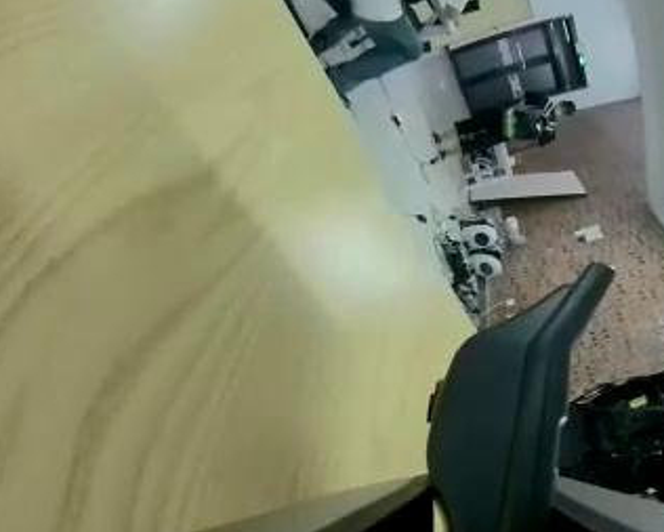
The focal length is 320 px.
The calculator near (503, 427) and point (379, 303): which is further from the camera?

point (379, 303)

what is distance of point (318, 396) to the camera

16.5 centimetres

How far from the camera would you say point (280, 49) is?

24.2 centimetres

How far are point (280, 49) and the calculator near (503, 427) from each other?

28.6 centimetres

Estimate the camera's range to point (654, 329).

183.9 centimetres

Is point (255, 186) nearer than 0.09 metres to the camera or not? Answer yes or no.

no

